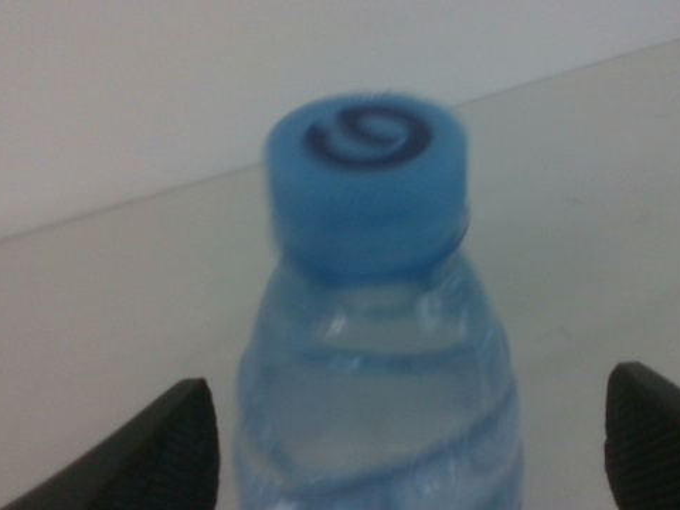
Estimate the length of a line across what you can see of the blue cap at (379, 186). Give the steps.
Actual size: about 12.1 cm
Endpoints: (271, 191), (465, 183)
Size in the image = sqrt((465 - 271)^2 + (191 - 183)^2) = 194 px
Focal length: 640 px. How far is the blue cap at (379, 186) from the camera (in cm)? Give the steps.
Distance from the camera = focal length * actual size / size in the image = 640 * 12.1 / 194 = 39.9 cm
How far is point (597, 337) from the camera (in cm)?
29.2
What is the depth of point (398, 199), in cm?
39.0
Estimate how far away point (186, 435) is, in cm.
10.4
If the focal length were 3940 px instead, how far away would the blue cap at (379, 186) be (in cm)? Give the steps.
Distance from the camera = focal length * actual size / size in the image = 3940 * 12.1 / 194 = 245.7 cm
